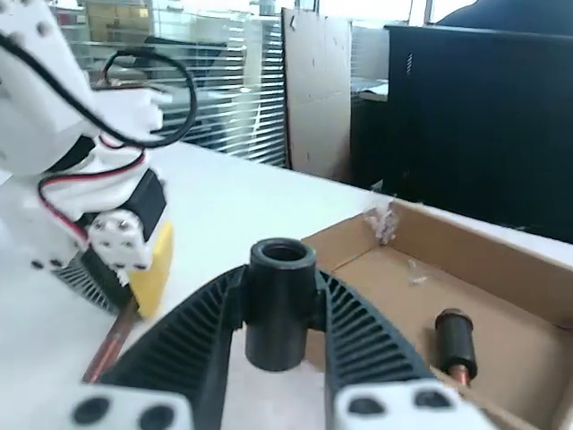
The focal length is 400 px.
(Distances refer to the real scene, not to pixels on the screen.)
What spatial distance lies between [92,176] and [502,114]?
47.4cm

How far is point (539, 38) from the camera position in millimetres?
437

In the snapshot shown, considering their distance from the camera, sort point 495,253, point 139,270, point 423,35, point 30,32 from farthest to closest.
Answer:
point 423,35 > point 495,253 > point 139,270 > point 30,32

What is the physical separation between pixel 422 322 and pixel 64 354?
20.4 centimetres

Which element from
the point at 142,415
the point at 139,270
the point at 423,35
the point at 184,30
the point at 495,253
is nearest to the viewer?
the point at 142,415

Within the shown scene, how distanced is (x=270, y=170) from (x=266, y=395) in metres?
0.344

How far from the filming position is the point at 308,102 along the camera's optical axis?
3.406 ft

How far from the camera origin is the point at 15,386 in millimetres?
195

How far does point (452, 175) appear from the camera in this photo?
1.845ft

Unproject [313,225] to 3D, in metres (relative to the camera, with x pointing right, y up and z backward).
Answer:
(0.016, -0.009, -0.372)

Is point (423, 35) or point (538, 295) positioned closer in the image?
point (538, 295)

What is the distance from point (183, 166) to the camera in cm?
51.4

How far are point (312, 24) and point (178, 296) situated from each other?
3.049ft

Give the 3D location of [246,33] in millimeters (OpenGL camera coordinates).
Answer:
(-146, 535, -1194)

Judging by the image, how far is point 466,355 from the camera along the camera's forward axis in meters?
0.197

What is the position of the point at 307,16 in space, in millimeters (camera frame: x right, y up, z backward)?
(28, 488, -996)

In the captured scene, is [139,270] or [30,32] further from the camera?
[139,270]

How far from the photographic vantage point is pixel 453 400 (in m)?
0.075

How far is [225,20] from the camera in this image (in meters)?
1.242

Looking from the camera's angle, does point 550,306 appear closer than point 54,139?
No

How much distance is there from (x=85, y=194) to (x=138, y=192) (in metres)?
0.024

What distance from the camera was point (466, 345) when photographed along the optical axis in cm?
20.4
